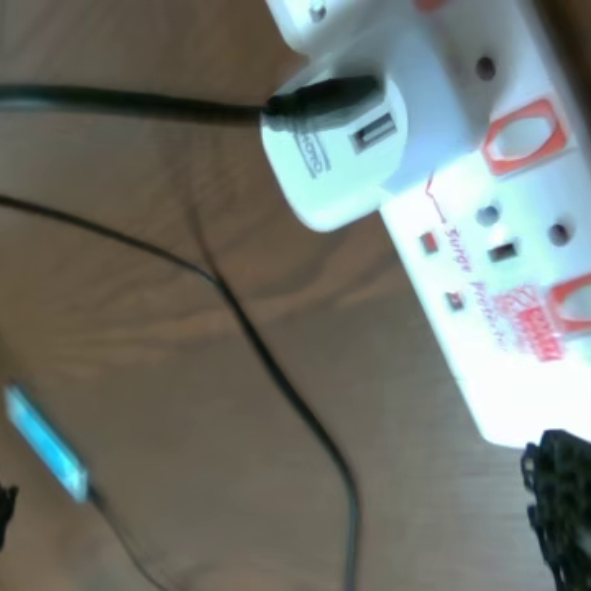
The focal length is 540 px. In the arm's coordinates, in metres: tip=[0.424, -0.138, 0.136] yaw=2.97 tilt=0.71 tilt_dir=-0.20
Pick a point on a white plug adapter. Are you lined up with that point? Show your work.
White plug adapter: at (342, 166)
Spot straight below the gripper: (481, 291)
Gap right in the image ≈ -0.036 m
Gap up in the image ≈ 0.042 m
Image right, in the arm's axes = (cos(yaw), sin(yaw)) = (cos(2.97), sin(2.97)) = (-0.985, 0.171)
Image up, in the arm's axes = (-sin(yaw), cos(yaw)) = (-0.171, -0.985)
Move = gap right · image right + gap up · image up = -0.036 · (-0.985, 0.171) + 0.042 · (-0.171, -0.985) = (0.028, -0.048) m
Goal = tip + move = (0.424, -0.138) + (0.028, -0.048) = (0.452, -0.186) m
Distance to move = √(0.028² + (-0.048)²) = 0.056 m
Lined up (within 0.02 m)? 0.056 ≥ 0.02, so no
